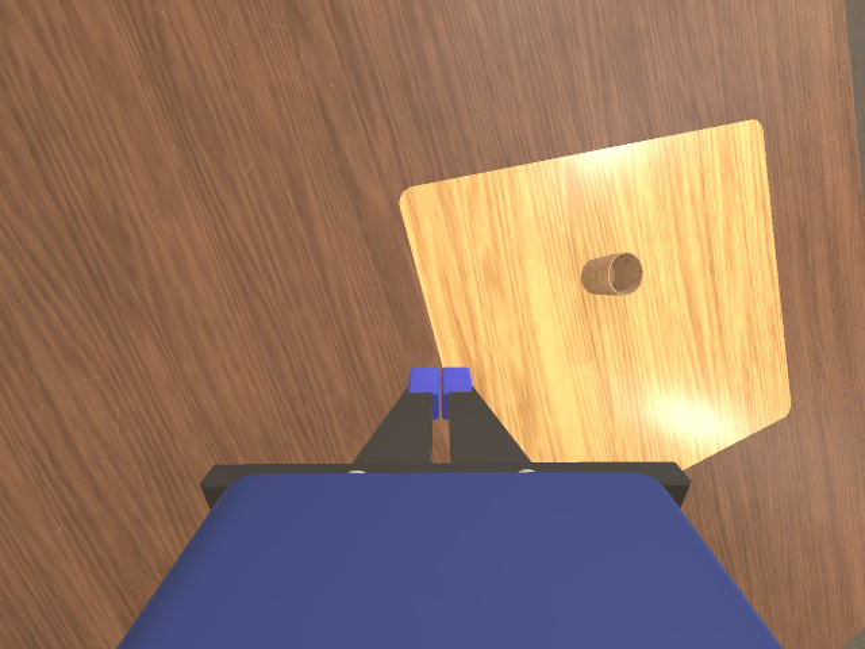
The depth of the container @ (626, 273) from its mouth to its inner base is 2.5 centimetres.
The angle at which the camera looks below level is 74°.
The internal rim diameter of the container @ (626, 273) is 3.1 centimetres.
